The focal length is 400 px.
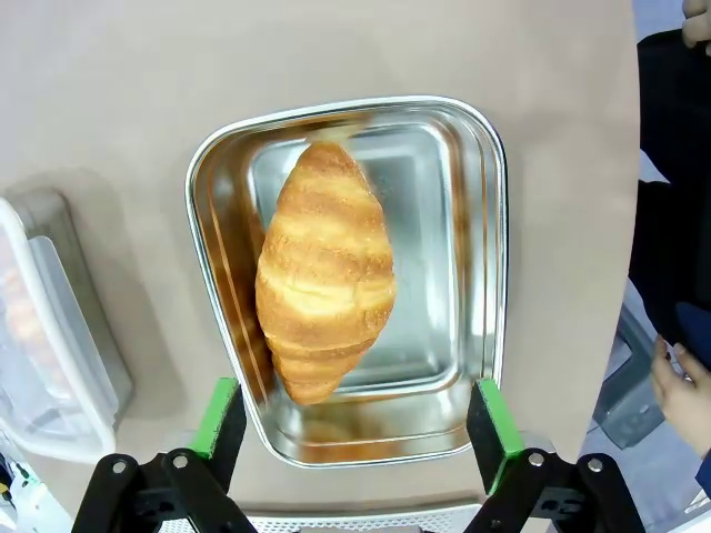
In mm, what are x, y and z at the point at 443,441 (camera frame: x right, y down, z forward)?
(49, 94, 210)

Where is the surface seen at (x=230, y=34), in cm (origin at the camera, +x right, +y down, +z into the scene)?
(-6.4, -12.1, 17.2)

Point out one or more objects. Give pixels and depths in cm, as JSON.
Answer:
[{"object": "bread", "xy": [324, 283], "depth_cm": 17.2}, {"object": "open steel airtight container", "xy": [489, 233], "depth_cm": 16.6}]

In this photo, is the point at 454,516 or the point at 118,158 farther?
the point at 454,516

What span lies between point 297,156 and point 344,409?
0.152 metres

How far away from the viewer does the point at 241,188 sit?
195 millimetres

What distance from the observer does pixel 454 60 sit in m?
0.176

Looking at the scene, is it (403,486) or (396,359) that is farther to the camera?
(403,486)

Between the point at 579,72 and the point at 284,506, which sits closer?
the point at 579,72

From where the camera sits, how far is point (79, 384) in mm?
185

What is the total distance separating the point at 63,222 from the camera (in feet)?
0.660

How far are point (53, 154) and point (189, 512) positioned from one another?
0.233 metres

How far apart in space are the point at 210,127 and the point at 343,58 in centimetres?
7.7

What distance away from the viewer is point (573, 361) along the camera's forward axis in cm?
24.8

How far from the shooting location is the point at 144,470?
0.288ft

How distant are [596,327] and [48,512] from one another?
0.819 metres

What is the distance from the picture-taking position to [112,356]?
0.780 feet

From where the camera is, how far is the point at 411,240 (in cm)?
21.4
